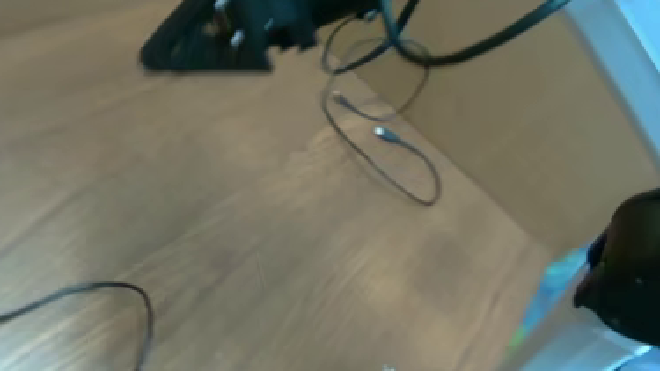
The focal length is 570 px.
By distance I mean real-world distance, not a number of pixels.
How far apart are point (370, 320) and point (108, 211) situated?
14.49 inches

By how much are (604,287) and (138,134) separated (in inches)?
23.25

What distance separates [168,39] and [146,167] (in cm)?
43.4

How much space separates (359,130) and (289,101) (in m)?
0.135

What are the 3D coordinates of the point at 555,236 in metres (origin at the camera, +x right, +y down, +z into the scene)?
(0.390, 0.091, 1.055)

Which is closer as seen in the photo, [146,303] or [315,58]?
[146,303]

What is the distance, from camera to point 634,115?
0.351 metres

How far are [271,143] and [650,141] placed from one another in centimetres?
59.8

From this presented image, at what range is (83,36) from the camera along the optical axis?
0.823 meters

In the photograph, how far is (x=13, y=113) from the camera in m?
0.681

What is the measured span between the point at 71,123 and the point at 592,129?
2.537ft

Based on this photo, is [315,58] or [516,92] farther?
[315,58]

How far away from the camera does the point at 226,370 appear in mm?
619

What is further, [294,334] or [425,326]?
[425,326]

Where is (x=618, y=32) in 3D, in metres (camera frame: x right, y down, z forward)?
(0.153, -0.082, 0.333)

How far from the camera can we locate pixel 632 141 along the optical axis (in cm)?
92.4

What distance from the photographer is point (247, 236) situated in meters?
0.748

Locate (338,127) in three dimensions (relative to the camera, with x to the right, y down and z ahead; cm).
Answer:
(1.1, -9.8, 98.8)

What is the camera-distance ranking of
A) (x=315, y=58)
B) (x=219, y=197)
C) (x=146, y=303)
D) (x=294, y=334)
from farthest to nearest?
(x=315, y=58) → (x=219, y=197) → (x=294, y=334) → (x=146, y=303)

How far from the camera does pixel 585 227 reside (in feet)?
3.342

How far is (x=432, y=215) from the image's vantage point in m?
0.969

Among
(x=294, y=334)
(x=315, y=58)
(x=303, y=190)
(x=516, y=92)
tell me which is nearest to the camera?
(x=294, y=334)

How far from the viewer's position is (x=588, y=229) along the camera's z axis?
1.016 metres
